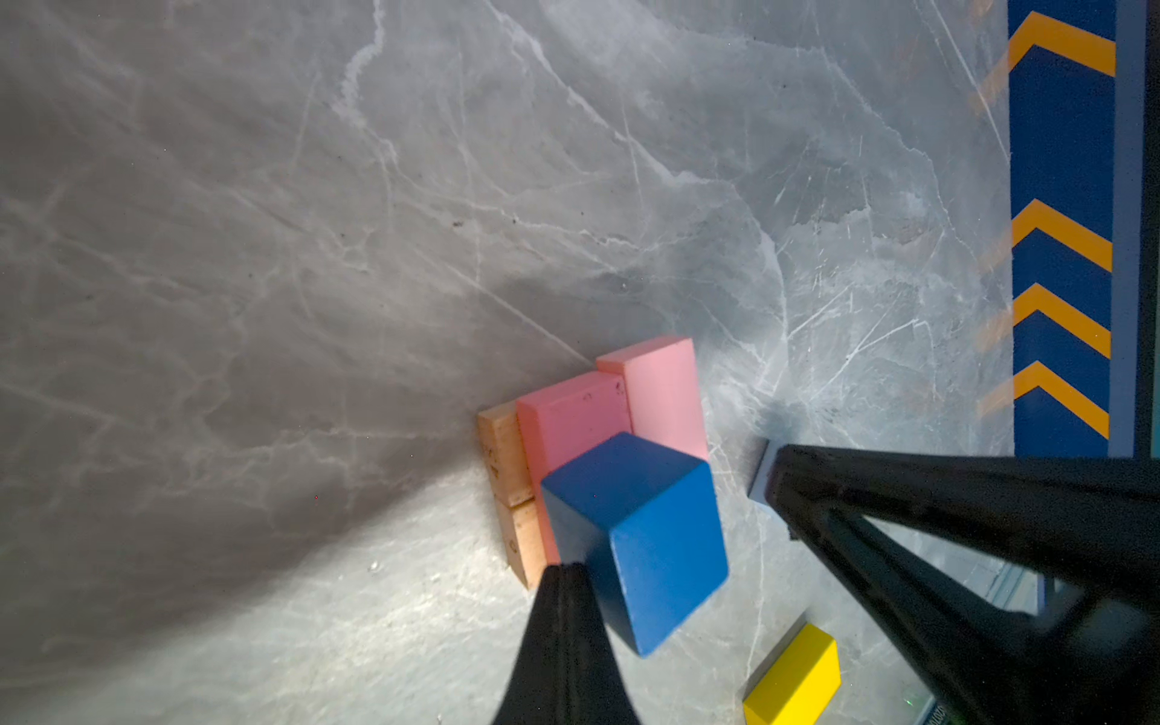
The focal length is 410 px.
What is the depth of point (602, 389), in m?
0.112
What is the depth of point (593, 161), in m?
0.142
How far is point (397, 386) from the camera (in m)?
0.113
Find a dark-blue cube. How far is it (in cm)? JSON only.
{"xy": [630, 499], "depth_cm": 8.5}
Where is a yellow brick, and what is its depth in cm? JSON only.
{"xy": [791, 696], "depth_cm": 19.9}
